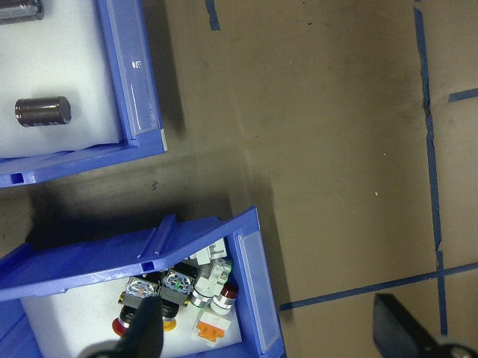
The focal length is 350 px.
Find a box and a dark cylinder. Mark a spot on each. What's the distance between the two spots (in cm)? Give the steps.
Box: pixel (32, 272), depth ≈ 35.1 cm
Dark cylinder: pixel (50, 111), depth ≈ 35.8 cm
Gap across the image ≈ 16.7 cm
Depth gap = 35.8 - 35.1 = 0.7 cm
Distance = √(gap across the image² + depth gap²) = √(16.7² + 0.7²) = 16.7 cm
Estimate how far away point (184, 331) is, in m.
0.450
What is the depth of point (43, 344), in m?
0.447
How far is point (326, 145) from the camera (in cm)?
43.6
